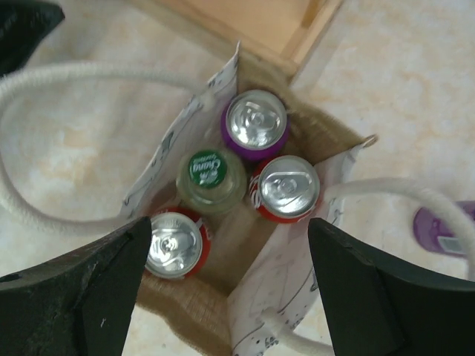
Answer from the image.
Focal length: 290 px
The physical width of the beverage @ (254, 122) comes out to 6.2 centimetres.
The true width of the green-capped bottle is 6.0 centimetres.
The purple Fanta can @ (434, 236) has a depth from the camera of 32.7 centimetres.
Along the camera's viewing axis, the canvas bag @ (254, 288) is 29.4 centimetres out.
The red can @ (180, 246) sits 24.2 centimetres from the camera.
